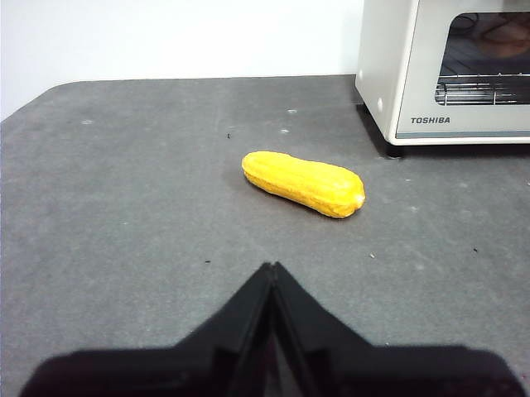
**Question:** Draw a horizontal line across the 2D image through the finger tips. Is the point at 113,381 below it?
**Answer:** yes

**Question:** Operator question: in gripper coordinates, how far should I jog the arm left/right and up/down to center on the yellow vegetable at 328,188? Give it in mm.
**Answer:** 49 millimeters to the right; 35 millimeters down

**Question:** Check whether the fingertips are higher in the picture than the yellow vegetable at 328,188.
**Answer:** no

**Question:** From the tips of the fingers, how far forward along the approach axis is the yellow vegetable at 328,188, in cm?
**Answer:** 21 centimeters

